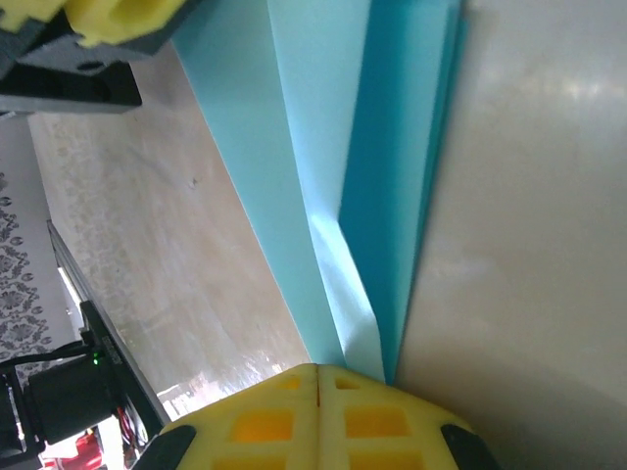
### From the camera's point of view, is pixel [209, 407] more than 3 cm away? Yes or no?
yes

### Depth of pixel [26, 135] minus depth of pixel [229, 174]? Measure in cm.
about 37.5 cm

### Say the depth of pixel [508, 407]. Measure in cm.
about 6.2 cm

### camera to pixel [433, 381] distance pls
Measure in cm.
about 7.3 cm

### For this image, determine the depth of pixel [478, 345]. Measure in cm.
about 6.4 cm

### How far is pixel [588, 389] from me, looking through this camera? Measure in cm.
about 5.2 cm

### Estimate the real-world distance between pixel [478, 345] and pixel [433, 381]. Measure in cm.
about 1.4 cm

